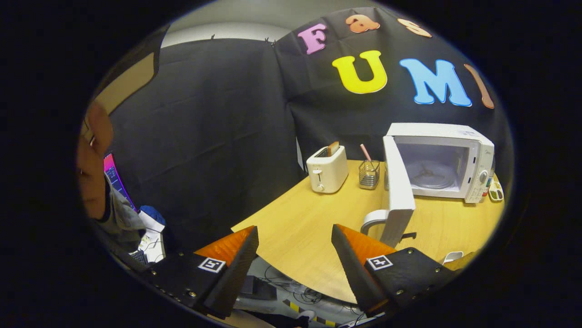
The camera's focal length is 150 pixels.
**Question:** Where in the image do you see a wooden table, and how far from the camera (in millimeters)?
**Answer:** x=300, y=228, 480 millimetres

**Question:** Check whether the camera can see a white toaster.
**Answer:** Yes

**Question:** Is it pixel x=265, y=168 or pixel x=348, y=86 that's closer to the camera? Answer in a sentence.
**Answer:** Pretty sure it's pixel x=348, y=86.

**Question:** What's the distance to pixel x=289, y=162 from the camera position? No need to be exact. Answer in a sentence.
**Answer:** Pixel x=289, y=162 sits about 1116 millimetres away.

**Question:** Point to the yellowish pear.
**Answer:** I don't see a yellowish pear.

